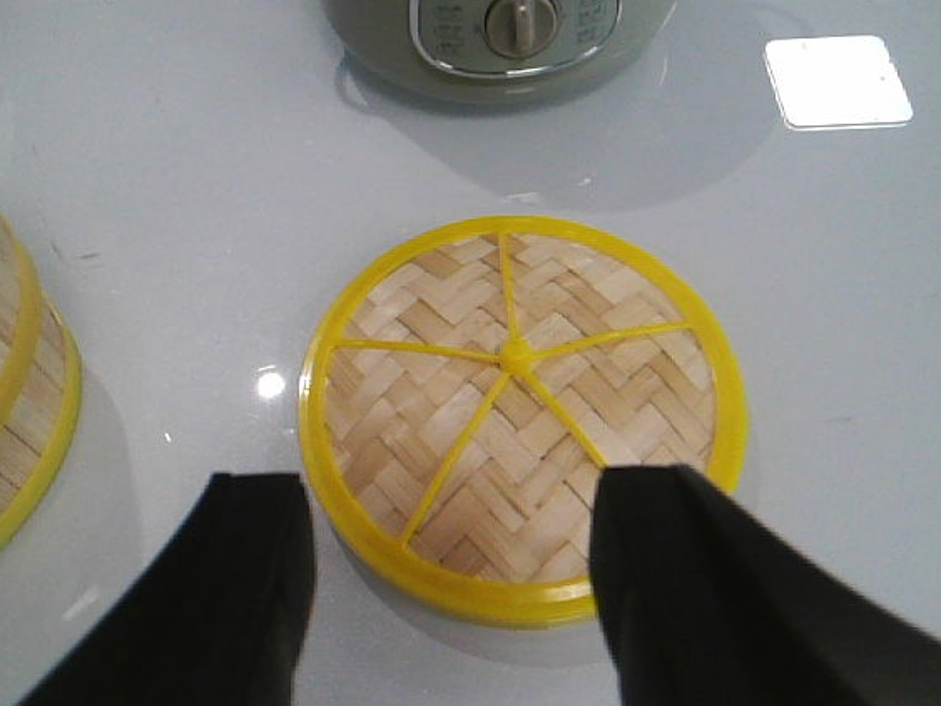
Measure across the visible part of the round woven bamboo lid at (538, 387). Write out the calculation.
Real size ≈ 21.7 cm
Edges: (358, 551), (668, 270)
Size in pixels = √((668 − 358)² + (551 − 270)²) = 418 px
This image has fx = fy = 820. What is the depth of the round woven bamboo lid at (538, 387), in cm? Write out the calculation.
Depth = focal length × real size ÷ size in pixels = 820 × 21.7 ÷ 418 = 42.6 cm
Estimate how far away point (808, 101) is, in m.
0.535
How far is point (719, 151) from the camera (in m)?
0.516
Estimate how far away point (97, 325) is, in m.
0.472
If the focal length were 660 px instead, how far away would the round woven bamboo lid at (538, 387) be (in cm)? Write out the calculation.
Depth = focal length × real size ÷ size in pixels = 660 × 21.7 ÷ 418 = 34.3 cm
